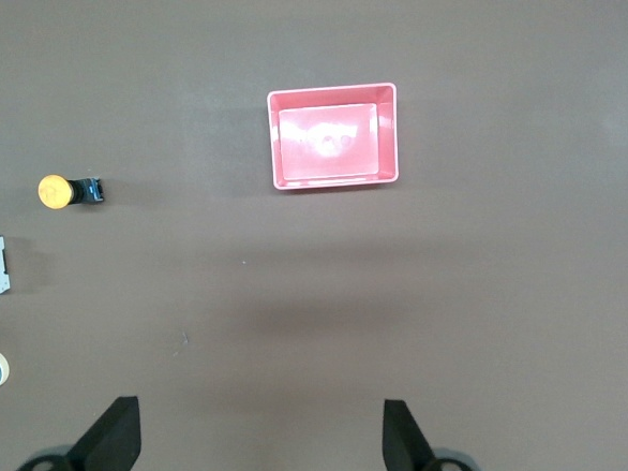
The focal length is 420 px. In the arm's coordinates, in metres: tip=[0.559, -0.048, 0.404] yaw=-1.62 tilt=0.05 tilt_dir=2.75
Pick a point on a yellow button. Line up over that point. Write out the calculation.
Yellow button: pixel (56, 192)
Spot straight below the gripper: (287, 255)
Offset right in the image ≈ -0.265 m
Offset up in the image ≈ 0.087 m
Image right, in the arm's axes = (cos(yaw), sin(yaw)) = (cos(-1.62), sin(-1.62)) = (-0.049, -0.999)
Image up, in the arm's axes = (-sin(yaw), cos(yaw)) = (0.999, -0.049)
Move = offset right × image right + offset up × image up = -0.265 × (-0.049, -0.999) + 0.087 × (0.999, -0.049) = (0.100, 0.260) m
Goal = tip + move = (0.559, -0.048) + (0.100, 0.260) = (0.659, 0.212) m
Distance to move = √(0.100² + 0.260²) = 0.279 m
Lined up before the move (within 0.02 m)? 0.279 ≥ 0.02, so no
